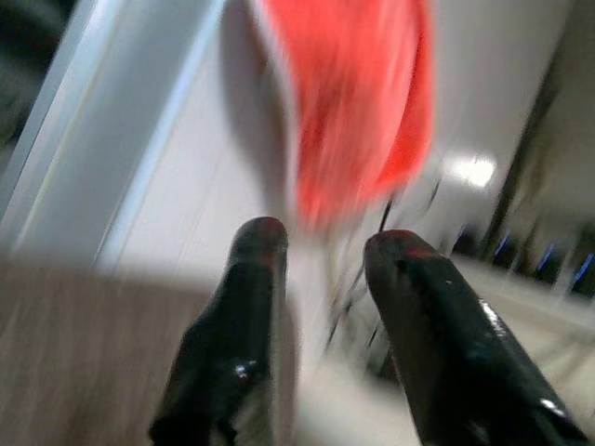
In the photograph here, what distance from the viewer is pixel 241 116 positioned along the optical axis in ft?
1.144

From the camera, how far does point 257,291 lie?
0.066 m

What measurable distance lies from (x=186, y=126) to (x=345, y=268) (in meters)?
0.370

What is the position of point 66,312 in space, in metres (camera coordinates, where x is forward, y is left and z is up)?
(0.224, 0.137, -0.057)

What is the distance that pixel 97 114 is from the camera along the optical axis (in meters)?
0.336

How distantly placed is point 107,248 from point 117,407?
0.113 metres

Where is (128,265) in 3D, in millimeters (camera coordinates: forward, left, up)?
(304, 136, -39)

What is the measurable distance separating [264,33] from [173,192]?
14.6cm

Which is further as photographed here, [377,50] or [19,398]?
[377,50]

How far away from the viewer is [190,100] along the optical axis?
1.016 feet

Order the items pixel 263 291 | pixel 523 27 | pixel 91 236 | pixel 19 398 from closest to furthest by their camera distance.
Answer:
pixel 263 291
pixel 19 398
pixel 91 236
pixel 523 27

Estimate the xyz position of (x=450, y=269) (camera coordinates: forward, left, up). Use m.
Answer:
(0.073, -0.030, -0.010)

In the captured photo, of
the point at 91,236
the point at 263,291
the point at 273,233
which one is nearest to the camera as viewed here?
the point at 263,291

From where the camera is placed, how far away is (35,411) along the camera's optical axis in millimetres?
203

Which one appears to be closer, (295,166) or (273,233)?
(273,233)

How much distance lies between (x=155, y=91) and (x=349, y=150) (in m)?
0.179

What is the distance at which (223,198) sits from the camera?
0.360 meters

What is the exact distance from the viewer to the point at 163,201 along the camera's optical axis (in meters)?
0.314

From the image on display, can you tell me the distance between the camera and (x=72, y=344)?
0.223 meters

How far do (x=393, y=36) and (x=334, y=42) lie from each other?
74 millimetres

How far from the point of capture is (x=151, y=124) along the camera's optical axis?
29.6 cm

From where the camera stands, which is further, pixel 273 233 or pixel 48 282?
pixel 48 282

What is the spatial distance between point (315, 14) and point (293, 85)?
0.061 metres
